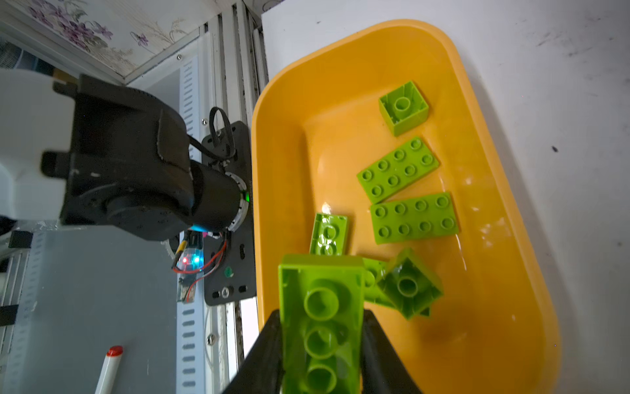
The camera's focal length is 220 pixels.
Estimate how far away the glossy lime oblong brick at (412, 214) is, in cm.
16.5
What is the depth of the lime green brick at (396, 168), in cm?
19.6
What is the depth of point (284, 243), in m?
0.191
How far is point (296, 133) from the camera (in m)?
0.239
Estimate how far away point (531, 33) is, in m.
0.194
